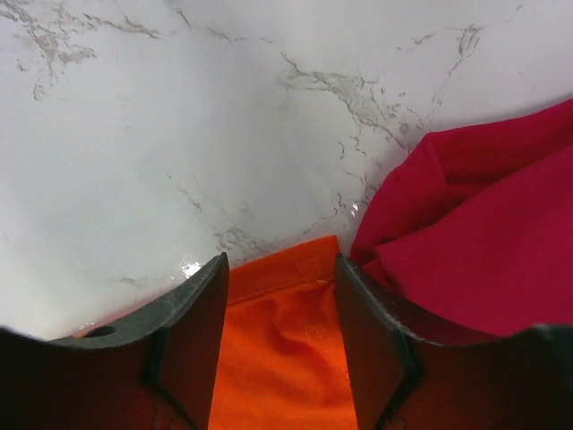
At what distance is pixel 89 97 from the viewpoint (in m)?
0.15

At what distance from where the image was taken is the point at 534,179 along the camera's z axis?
125 mm

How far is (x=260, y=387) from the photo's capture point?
16.5 centimetres

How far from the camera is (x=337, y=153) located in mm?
152

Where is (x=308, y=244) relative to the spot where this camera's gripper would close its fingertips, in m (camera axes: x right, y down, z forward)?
(0.012, -0.008, 0.008)

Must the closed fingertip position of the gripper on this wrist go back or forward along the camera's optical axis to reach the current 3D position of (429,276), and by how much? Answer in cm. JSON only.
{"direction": "back", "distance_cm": 2.6}

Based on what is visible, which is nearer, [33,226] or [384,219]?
[384,219]

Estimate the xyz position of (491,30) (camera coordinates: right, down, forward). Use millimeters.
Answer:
(84, -76, 142)

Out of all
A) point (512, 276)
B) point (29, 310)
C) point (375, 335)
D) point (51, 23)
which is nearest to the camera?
point (375, 335)

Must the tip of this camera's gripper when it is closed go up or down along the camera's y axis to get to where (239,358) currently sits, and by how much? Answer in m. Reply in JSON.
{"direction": "down", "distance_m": 0.046}

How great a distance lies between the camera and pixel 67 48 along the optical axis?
0.14 meters

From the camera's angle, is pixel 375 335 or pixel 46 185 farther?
pixel 46 185

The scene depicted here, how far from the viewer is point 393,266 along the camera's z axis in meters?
0.12

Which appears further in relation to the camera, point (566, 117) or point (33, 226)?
point (33, 226)

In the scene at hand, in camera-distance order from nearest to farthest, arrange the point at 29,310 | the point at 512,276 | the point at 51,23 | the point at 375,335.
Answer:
the point at 375,335 < the point at 512,276 < the point at 51,23 < the point at 29,310

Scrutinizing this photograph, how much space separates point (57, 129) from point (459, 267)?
173 millimetres

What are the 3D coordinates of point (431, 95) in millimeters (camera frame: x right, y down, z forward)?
(62, -51, 146)

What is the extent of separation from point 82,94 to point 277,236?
0.341ft

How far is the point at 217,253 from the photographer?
0.16 metres

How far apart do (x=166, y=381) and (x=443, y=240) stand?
0.325ft

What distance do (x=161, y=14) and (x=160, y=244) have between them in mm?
97

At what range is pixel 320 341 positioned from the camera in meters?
0.16

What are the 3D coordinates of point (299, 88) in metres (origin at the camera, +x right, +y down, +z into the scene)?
(0.006, -0.054, 0.147)

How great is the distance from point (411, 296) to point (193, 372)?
0.249 ft

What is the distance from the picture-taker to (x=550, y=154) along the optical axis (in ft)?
0.43

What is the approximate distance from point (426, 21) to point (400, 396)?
141mm

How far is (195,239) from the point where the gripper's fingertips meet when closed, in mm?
41
